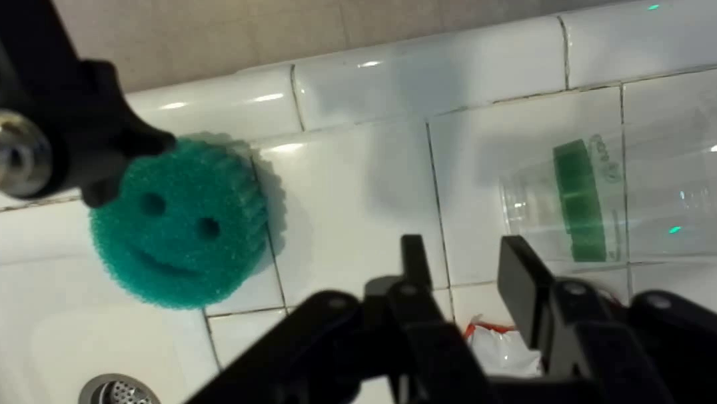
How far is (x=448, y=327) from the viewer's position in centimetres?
10.1

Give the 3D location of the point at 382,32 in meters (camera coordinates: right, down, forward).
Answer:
(0.059, -0.413, 1.200)

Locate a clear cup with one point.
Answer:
(688, 193)

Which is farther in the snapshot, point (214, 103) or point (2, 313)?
point (2, 313)

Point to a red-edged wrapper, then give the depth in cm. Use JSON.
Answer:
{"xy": [504, 349], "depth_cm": 31.2}

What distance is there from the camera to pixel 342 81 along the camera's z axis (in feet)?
0.959

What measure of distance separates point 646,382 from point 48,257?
24.53 inches

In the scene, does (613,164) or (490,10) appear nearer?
(613,164)

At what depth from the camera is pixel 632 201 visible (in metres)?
0.289

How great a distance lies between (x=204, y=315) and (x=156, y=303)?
0.174 feet

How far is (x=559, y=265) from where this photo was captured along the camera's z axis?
303 millimetres

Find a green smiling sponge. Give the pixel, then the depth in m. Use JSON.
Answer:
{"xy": [179, 225], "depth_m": 0.283}

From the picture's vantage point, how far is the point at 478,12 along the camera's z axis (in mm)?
1154

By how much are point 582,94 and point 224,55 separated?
1.138 meters

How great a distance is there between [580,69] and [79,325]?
606 millimetres

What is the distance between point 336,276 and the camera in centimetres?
32.3

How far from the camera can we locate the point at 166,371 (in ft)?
1.969

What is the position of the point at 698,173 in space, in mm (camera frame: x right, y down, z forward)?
(200, -17, 280)

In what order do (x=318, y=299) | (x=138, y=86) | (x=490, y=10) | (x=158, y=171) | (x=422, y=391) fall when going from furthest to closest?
(x=138, y=86) > (x=490, y=10) > (x=158, y=171) > (x=318, y=299) > (x=422, y=391)

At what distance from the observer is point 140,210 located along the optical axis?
0.282m
